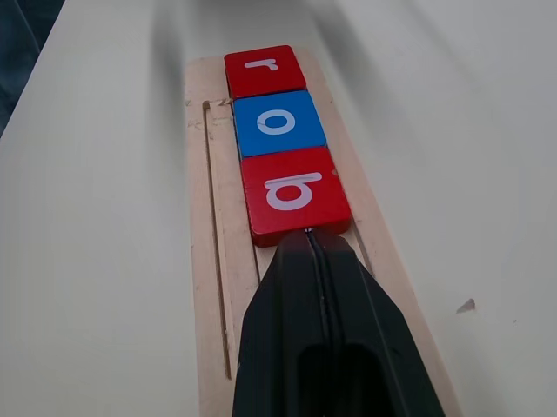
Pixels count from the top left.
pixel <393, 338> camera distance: 6.1 cm
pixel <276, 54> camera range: 15.3 cm
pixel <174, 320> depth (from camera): 10.7 cm
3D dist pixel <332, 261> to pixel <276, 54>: 11.5 cm
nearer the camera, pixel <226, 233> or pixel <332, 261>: pixel <332, 261>
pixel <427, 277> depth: 11.2 cm
